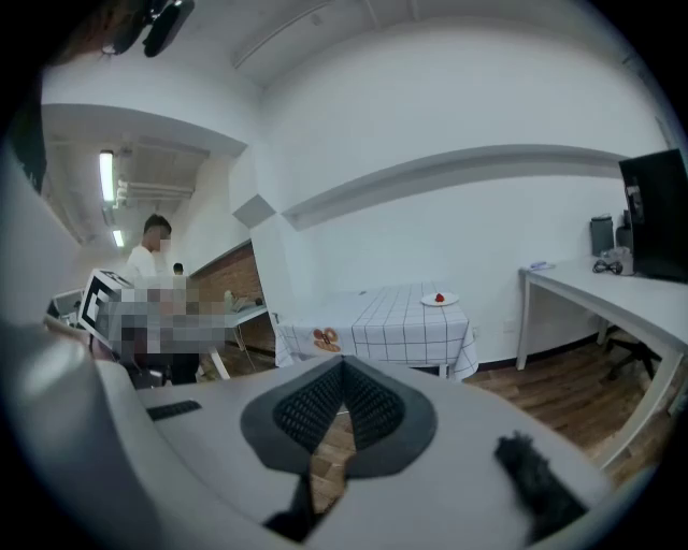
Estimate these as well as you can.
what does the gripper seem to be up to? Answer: probably picking up or placing the small red thing on the plate
How far away from the viewer does the spot at pixel x=428, y=133 sit in centimeters? Answer: Close to 67.8 cm.
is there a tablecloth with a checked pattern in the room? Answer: yes, there is
the spot at pixel x=340, y=306 or the small white plate at x=440, y=302 nearer to camera Answer: The small white plate at x=440, y=302 is closer to the camera.
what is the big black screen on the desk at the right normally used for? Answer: it's normally used for showing what a computer is doing.
